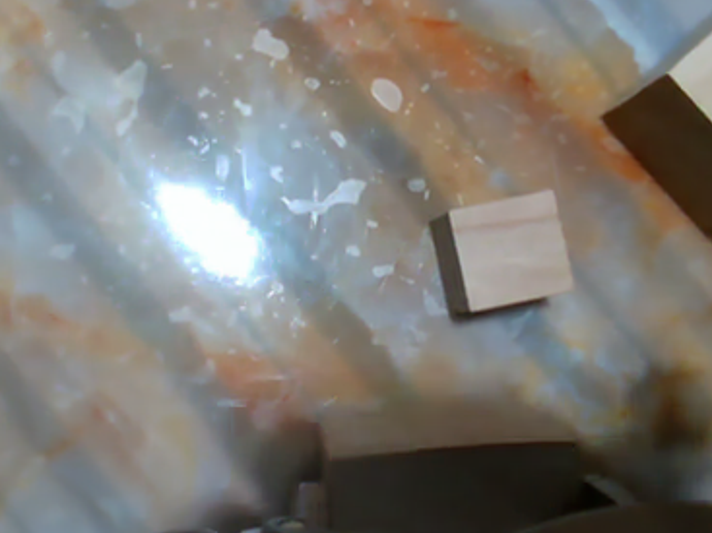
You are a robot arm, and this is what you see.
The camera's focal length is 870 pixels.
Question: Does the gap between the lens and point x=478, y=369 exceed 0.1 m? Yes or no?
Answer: yes

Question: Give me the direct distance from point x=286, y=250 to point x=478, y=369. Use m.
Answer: around 0.070 m

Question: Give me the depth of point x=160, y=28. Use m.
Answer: around 0.268 m

